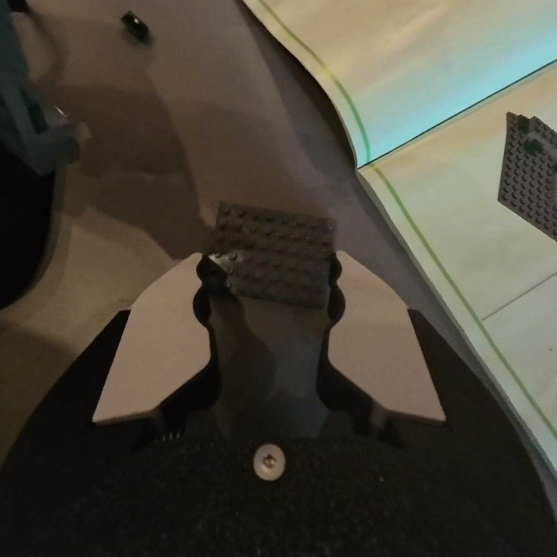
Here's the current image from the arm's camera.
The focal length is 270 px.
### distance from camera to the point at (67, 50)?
158 mm

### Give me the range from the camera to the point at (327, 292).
144 mm

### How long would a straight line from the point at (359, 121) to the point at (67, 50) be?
183 mm

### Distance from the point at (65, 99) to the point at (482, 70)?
238 mm

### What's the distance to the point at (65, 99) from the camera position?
154 mm

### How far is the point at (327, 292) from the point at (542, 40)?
183 mm

